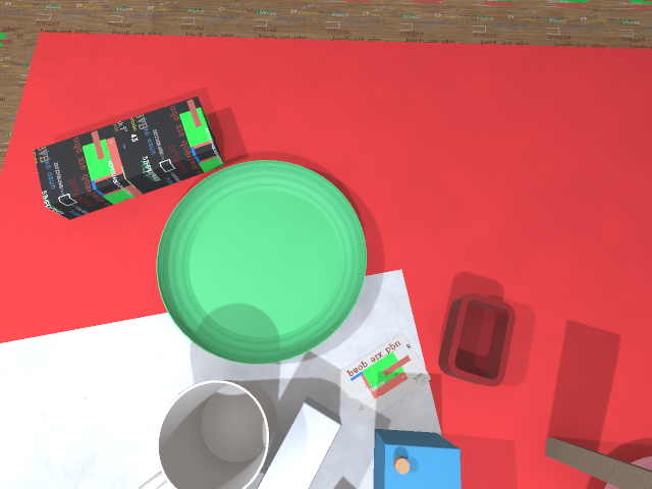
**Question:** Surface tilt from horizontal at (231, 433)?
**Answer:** 0 degrees

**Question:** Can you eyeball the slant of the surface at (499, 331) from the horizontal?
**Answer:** 89 degrees

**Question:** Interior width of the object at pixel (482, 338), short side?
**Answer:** 4 centimetres

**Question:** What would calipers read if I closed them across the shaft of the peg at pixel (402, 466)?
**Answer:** 1 centimetre

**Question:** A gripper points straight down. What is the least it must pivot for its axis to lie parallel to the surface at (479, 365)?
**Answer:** 90 degrees

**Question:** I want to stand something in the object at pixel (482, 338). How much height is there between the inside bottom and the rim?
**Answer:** 3 centimetres

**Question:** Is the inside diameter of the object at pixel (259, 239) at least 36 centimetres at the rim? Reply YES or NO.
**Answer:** NO

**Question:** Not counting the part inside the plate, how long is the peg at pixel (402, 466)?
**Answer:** 1 centimetre

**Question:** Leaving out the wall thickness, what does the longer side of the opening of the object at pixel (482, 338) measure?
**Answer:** 7 centimetres

